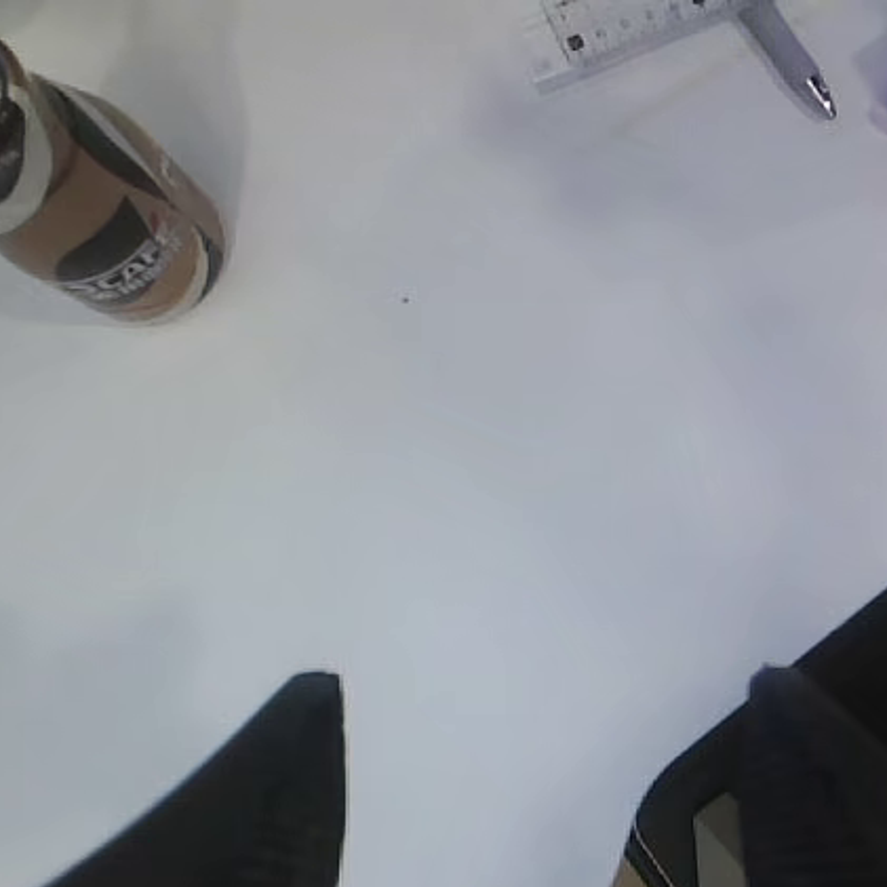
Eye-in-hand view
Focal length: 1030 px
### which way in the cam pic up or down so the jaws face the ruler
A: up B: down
A: up

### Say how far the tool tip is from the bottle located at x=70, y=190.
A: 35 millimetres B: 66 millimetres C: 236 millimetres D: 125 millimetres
C: 236 millimetres

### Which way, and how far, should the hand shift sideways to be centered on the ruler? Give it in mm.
15 millimetres right

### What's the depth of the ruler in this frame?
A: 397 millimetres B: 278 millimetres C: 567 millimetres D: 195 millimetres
A: 397 millimetres

